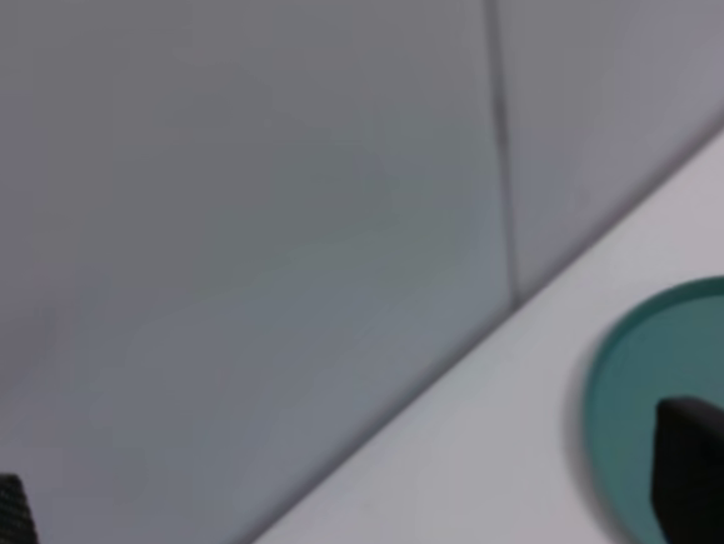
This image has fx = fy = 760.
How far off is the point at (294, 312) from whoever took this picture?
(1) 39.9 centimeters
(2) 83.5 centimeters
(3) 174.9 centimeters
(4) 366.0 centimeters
1
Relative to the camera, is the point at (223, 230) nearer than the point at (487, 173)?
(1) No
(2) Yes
2
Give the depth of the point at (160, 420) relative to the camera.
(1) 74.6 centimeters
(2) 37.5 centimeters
2
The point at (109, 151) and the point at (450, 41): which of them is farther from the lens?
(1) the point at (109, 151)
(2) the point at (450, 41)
2
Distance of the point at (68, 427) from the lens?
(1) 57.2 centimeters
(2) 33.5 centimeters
2
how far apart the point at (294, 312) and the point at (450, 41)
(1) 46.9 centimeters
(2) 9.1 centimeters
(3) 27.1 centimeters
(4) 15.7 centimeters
4
